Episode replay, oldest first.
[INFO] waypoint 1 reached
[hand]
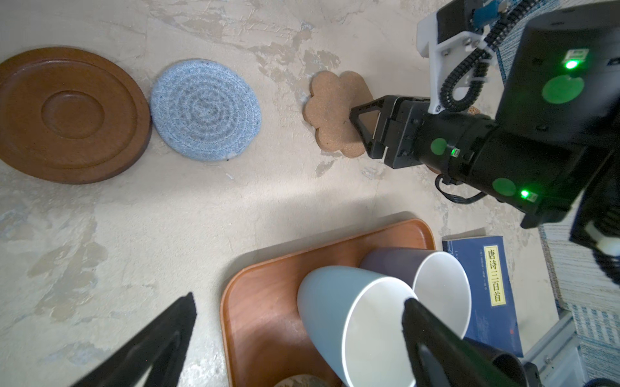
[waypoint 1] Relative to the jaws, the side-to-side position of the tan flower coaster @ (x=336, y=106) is 6 cm to the right.
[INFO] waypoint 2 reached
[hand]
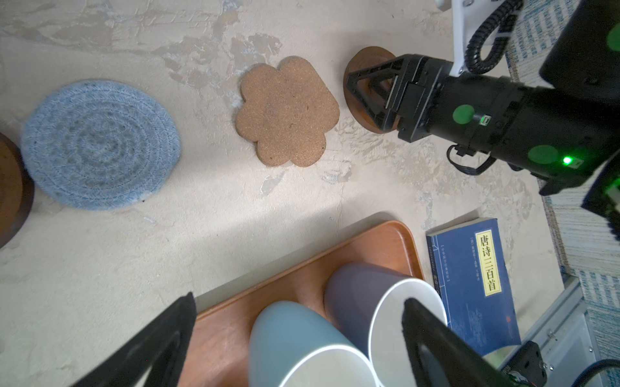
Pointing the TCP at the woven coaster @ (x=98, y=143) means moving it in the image up.
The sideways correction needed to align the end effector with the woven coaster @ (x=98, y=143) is 17 cm to the left.
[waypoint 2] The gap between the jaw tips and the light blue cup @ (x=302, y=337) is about 7 cm.
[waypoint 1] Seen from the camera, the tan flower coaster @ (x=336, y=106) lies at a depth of 30 cm.
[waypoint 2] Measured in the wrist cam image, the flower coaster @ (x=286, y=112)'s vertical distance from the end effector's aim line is 5 cm up.
